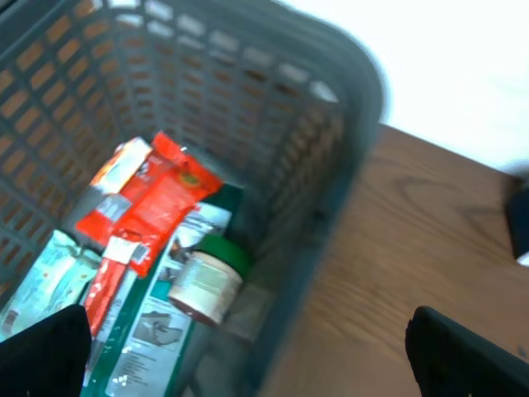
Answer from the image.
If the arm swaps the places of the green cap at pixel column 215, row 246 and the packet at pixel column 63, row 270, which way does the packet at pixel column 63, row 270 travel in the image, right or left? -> right
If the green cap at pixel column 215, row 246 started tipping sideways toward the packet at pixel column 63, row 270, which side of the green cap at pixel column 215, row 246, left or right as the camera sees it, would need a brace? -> left
